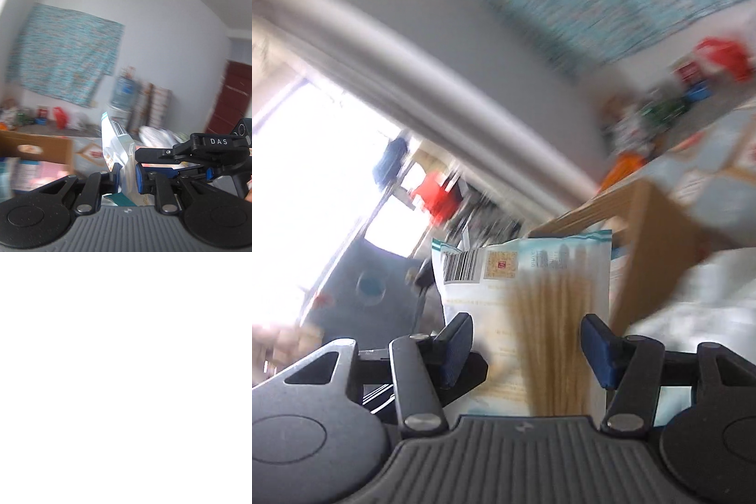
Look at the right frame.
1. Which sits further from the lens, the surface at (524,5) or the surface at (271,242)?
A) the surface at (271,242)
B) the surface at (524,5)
A
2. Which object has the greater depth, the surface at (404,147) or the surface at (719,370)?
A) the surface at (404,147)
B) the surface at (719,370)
A
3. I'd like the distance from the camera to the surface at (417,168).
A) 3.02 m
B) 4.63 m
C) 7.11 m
A
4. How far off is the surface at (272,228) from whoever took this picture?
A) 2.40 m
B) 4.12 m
A
